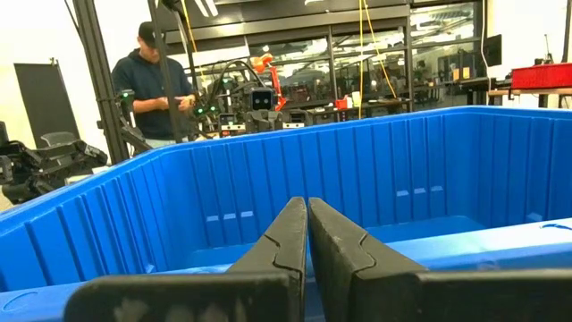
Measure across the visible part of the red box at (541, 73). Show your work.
Actual size ≈ 21.0 cm
Edges: (541, 65), (542, 87)
Size in pixels = √((542 - 541)² + (87 - 65)²) = 22 px
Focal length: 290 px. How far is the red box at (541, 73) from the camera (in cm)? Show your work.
Depth = focal length · actual size / size in pixels = 290 · 21.0 / 22 = 276.8 cm
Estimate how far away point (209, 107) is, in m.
1.953
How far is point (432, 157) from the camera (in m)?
0.510
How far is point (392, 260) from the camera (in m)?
0.062
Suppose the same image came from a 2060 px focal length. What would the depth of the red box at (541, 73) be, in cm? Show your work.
Depth = focal length · actual size / size in pixels = 2060 · 21.0 / 22 = 1966.4 cm
